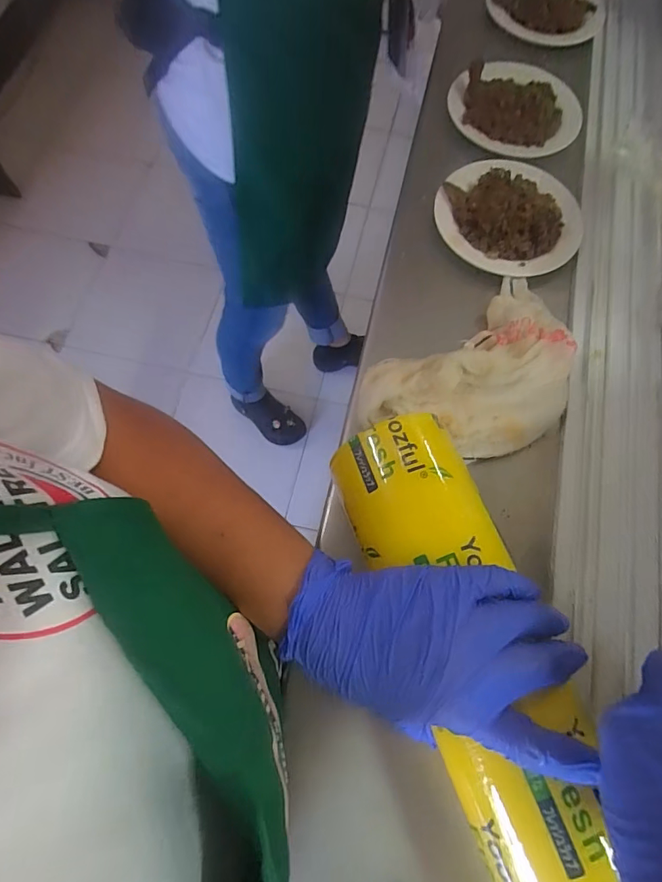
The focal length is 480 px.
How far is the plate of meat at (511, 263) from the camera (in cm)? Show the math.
Edges: (434, 219), (582, 219)
Real size ≈ 15.0 cm
Apparent size = 582 − 434 = 148 px
Depth = focal length × real size / apparent size = 480 × 15.0 / 148 = 48.6 cm
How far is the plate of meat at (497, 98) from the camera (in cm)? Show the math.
Edges: (447, 111), (582, 111)
Real size ≈ 15.4 cm
Apparent size = 582 − 447 = 135 px
Depth = focal length × real size / apparent size = 480 × 15.4 / 135 = 54.8 cm
